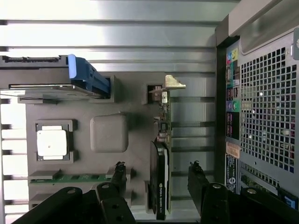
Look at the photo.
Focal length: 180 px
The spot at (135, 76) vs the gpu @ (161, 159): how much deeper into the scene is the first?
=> 7.1 cm
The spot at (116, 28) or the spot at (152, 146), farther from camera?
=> the spot at (116, 28)
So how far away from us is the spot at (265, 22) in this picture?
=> 19.4 cm
